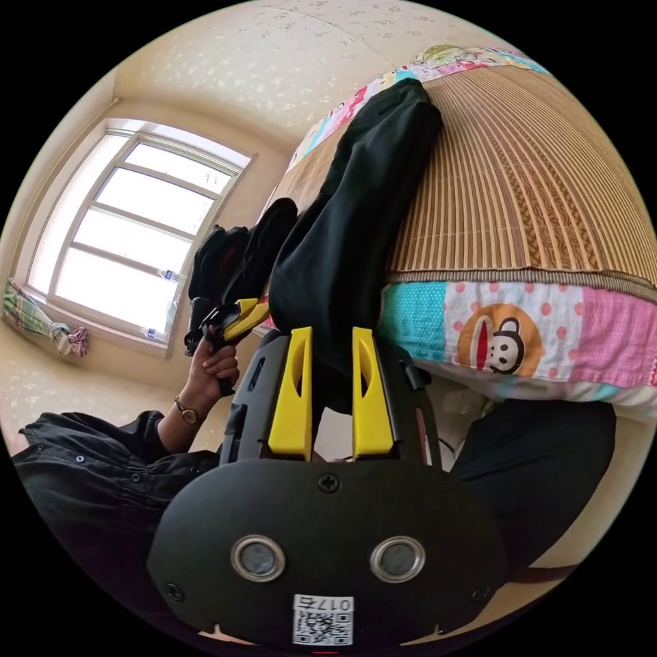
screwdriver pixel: Not in view.
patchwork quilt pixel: x=499, y=342
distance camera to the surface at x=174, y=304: 108cm.
